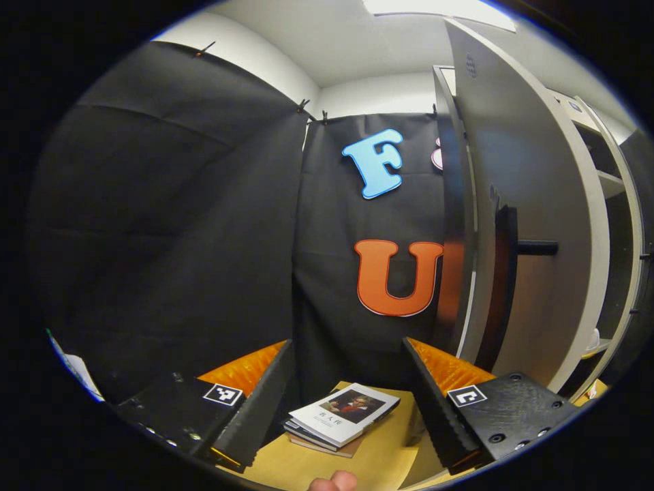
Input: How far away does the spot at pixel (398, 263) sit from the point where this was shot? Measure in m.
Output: approx. 0.729 meters
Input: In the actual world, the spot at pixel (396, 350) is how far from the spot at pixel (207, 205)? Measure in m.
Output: approx. 0.783 meters
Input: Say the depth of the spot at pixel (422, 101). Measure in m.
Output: approx. 1.137 meters
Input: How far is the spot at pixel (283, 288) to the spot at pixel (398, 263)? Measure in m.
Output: approx. 0.418 meters
